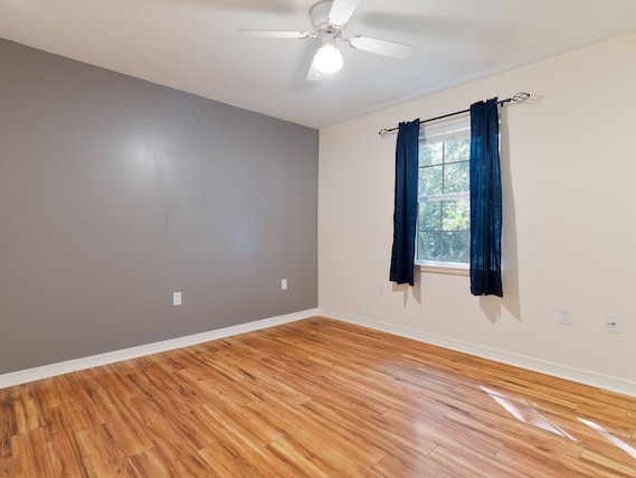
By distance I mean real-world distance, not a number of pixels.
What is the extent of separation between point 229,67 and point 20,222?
1902mm

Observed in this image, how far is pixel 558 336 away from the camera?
2627mm

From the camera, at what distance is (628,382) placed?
2.33m

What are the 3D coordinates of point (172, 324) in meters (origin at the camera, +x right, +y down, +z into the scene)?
(-1.34, 0.79, 3.25)

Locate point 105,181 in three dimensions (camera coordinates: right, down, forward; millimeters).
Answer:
(-1726, -464, 2858)

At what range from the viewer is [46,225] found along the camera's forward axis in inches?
102

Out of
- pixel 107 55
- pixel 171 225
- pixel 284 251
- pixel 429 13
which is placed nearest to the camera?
pixel 429 13

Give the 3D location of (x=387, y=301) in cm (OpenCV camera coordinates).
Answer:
(75, 67, 375)

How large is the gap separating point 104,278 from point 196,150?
55.2 inches

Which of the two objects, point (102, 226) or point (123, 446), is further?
point (102, 226)

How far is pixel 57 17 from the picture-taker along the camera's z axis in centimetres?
219

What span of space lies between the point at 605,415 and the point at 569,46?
8.04 feet

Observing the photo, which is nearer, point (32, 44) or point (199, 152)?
point (32, 44)

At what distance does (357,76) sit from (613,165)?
1989 millimetres

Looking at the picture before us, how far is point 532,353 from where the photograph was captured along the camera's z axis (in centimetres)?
275

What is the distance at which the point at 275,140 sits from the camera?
4053 mm

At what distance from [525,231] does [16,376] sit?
12.9ft

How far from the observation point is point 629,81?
233 centimetres

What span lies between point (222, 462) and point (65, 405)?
3.99ft

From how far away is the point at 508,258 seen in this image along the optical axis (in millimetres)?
2865

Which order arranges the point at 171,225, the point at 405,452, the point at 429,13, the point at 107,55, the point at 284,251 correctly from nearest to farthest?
the point at 405,452 < the point at 429,13 < the point at 107,55 < the point at 171,225 < the point at 284,251

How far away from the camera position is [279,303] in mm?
4107

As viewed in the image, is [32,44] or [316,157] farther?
[316,157]
